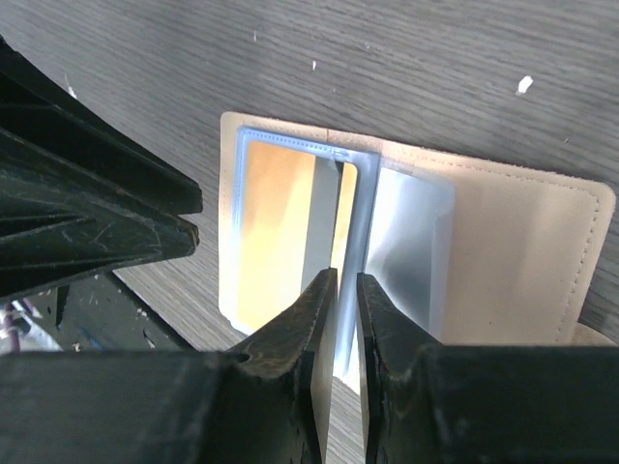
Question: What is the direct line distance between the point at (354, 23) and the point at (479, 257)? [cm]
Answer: approx 9.5 centimetres

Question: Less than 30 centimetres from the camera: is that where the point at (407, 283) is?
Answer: Yep.

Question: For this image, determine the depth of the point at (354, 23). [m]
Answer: 0.152 metres, roughly.

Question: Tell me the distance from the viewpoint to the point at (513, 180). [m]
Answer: The point at (513, 180) sits about 0.124 metres away.

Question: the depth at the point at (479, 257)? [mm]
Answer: 134 millimetres from the camera.

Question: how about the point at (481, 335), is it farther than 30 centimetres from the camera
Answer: Nope.

